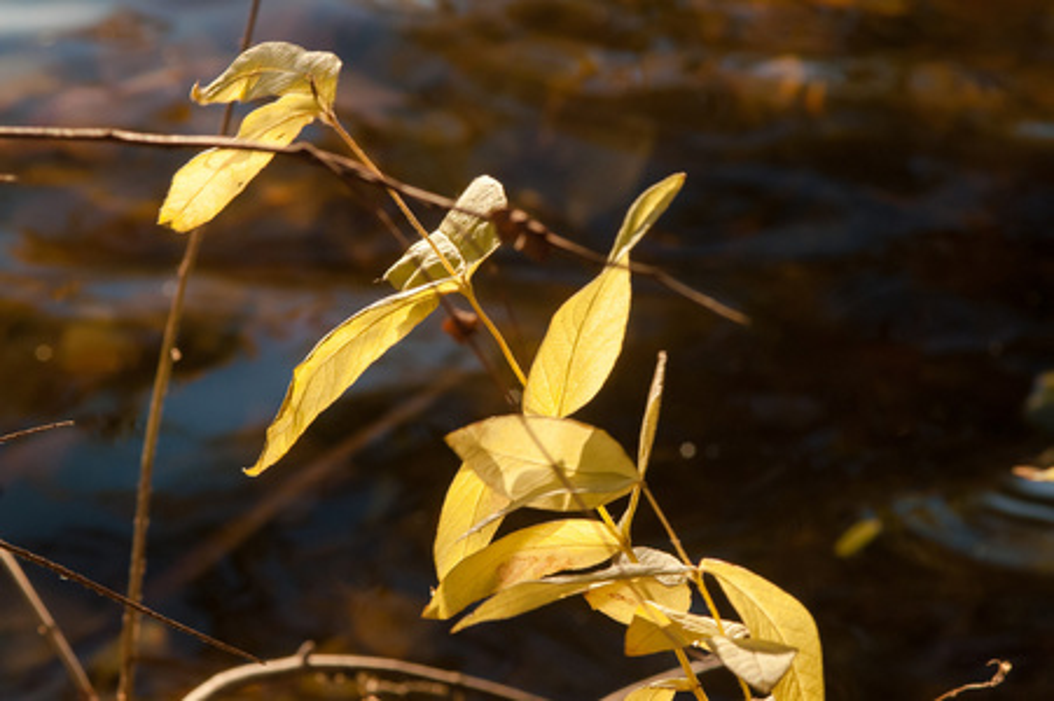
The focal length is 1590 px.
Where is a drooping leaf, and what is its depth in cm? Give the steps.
Pixel: (583, 582)
Endpoints: (454, 627), (690, 568)
Apparent size = sqrt((690 - 454)**2 + (627 - 568)**2) = 243 px
Physical size ~ 6.4 cm
Depth = focal length * physical size / apparent size = 1590 * 6.4 / 243 = 41.9 cm
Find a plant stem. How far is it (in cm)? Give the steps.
Pixel: (435, 248)
Endpoints: (330, 113), (524, 384)
Apparent size = sqrt((524 - 330)**2 + (384 - 113)**2) = 333 px
Physical size ~ 9.8 cm
Depth = focal length * physical size / apparent size = 1590 * 9.8 / 333 = 46.8 cm
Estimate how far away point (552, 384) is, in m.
0.454
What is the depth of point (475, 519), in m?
0.468
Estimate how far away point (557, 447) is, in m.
0.418
